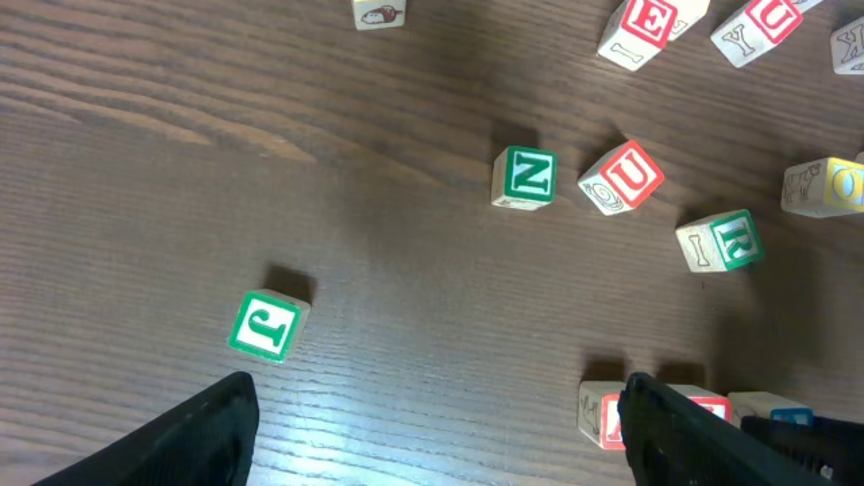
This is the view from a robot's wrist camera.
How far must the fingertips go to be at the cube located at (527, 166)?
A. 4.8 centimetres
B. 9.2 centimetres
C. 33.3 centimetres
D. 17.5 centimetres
D
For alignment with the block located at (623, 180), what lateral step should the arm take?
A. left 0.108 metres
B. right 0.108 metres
B
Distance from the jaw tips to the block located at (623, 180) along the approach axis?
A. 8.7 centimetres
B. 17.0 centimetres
B
